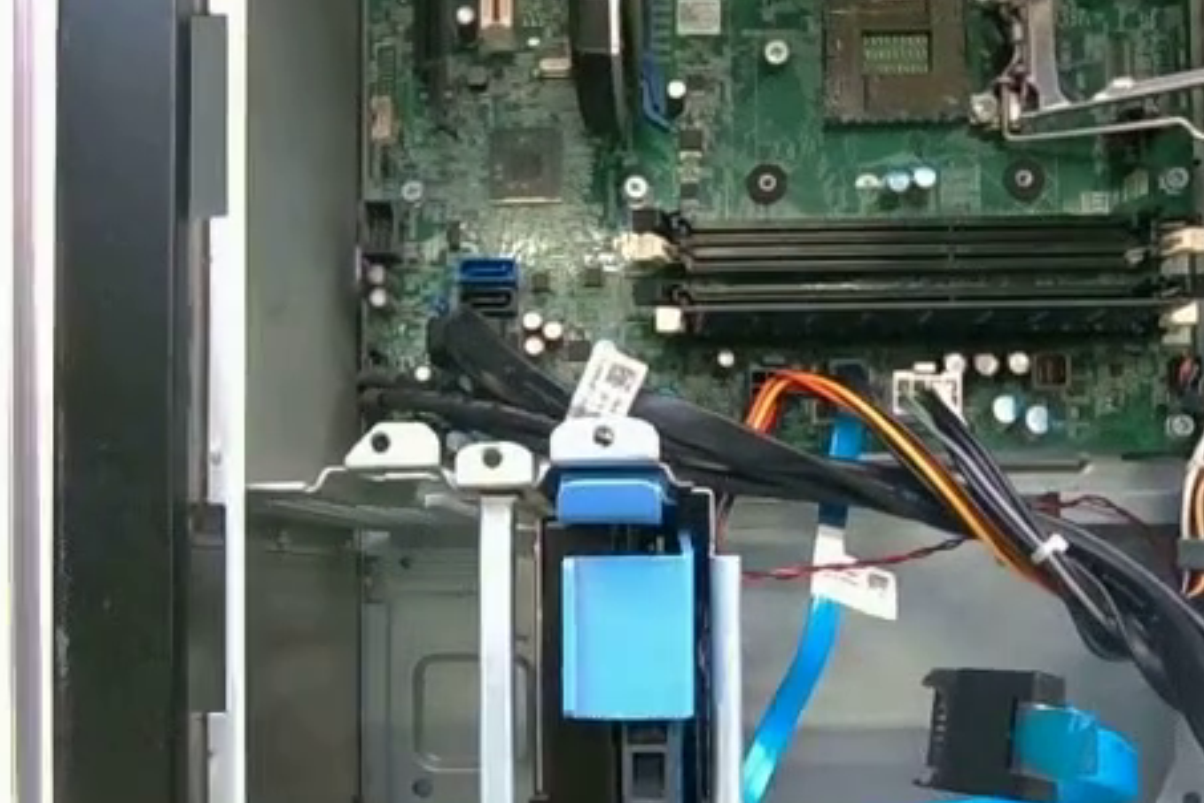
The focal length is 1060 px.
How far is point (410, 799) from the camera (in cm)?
32.3
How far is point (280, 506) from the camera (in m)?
0.24
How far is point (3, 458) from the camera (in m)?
0.34
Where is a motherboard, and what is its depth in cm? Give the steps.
Position in the image: (692, 134)
Opposite edges: (365, 180), (1197, 180)
Span in pixels = 1197 - 365 = 832 px
Real span ≈ 24.2 cm
Depth = focal length × real span / span in pixels = 1060 × 24.2 / 832 = 30.8 cm
